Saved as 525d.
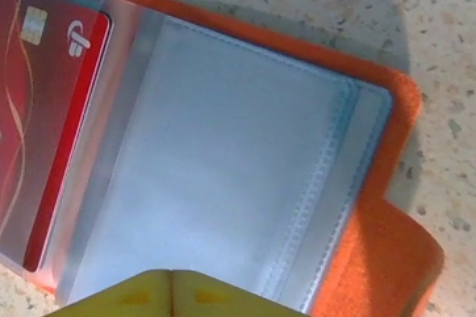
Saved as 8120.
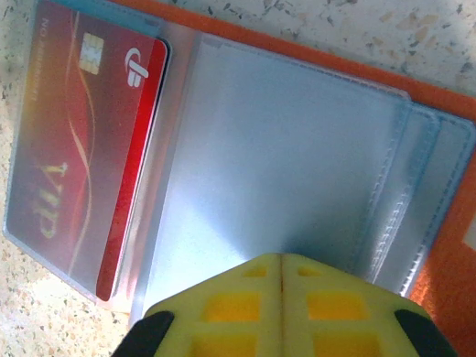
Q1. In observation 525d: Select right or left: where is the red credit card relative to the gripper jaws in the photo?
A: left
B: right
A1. A

